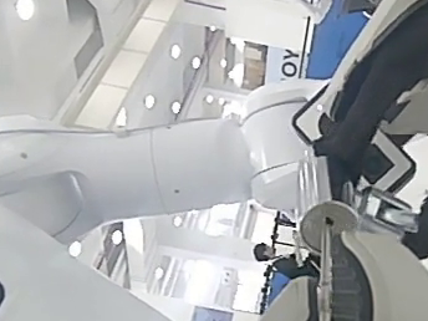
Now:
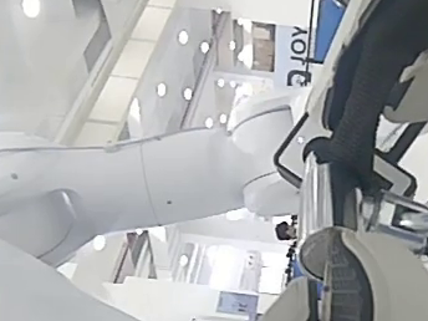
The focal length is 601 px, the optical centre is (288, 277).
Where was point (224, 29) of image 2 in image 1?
[216, 46]
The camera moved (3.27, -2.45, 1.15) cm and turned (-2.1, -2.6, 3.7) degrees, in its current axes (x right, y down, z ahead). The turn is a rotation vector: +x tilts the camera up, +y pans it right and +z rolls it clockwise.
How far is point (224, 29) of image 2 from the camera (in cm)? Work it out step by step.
Match in image 1: (216, 46)
Lens distortion: small
With the camera's turn undone = (216, 46) rotated by (2.1, 2.6, -3.7) degrees = (227, 26)
Shift in x = 227 - 224 = 3 px, too small to triangulate
Depth ~ 605.5 cm
